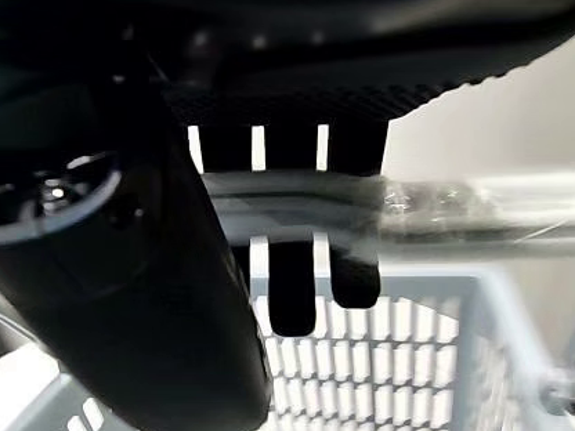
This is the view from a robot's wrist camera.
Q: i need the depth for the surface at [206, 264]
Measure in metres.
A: The depth is 0.064 metres.
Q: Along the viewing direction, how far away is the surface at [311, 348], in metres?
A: The surface at [311, 348] sits about 0.354 metres away.
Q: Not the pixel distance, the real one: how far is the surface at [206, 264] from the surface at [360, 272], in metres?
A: Looks like 0.058 metres.
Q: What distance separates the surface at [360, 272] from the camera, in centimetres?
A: Its depth is about 11.2 centimetres.
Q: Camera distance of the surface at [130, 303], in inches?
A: Somewhere near 2.3 inches.
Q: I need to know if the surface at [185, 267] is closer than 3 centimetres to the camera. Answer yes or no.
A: no
